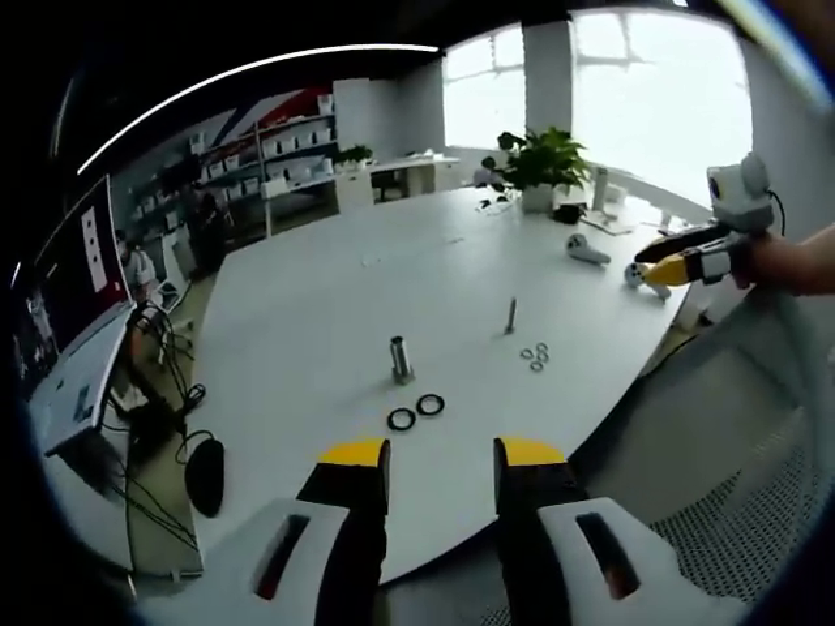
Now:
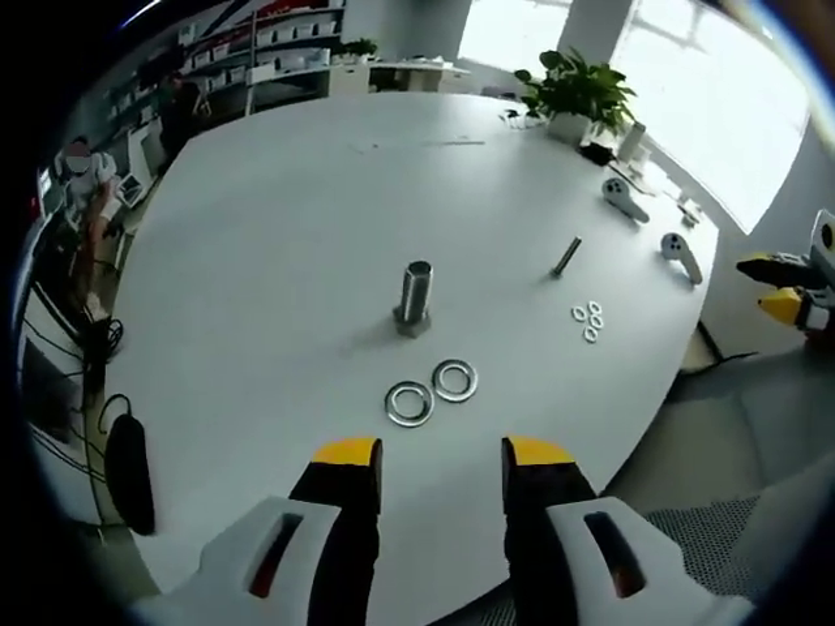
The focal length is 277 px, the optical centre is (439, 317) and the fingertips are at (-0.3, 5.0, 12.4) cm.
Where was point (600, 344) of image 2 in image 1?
[547, 371]
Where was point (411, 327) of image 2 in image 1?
[402, 378]
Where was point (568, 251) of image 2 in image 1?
[510, 312]
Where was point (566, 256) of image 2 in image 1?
[511, 316]
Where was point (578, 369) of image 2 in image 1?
[525, 391]
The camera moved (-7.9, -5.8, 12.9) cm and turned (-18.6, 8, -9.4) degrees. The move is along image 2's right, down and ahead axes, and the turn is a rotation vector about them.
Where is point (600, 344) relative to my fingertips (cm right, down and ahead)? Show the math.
Match in image 1: (547, 371)
Lens distortion: too large to triangulate
Estimated depth ≈ 26.2 cm
Right of the camera ≈ 17.4 cm
Down from the camera ≈ 2.9 cm
From the fingertips = (right, down, depth) - fingertips = (17.4, 2.9, 26.2) - (-0.3, 5.0, 12.4) = (17.7, -2.1, 13.8) cm
Between the fingers? no
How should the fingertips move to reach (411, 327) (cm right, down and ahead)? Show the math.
Match in image 1: (402, 378)
Lens distortion: small
Corrected for the turn = (402, 378) rotated by (18.6, -8, 9.4) degrees = (360, 277)
Disparity in x = 360 - 411 = -51 px
Pixels from centre = 360 - 439 = -79 px
Depth = (focal length * move right - pixels from centre * move ahead) / disparity = (277 * (-7.9) - (-79) * 12.9) / (-51) = (-2188.3 - (-1019.1)) / (-51) = -1169.2 / (-51) = 22.9 cm
Right of the camera = (x - centre x) * depth / focal length = (411 - 439) * 22.9 / 277 = -2.3 cm
Down from the camera = (y - centre y) * depth / focal length = (327 - 317) * 22.9 / 277 = 0.8 cm
From the fingertips = (right, down, depth) - fingertips = (-2.3, 0.8, 22.9) - (-0.3, 5.0, 12.4) = (-2.0, -4.2, 10.5) cm
Between the fingers? no
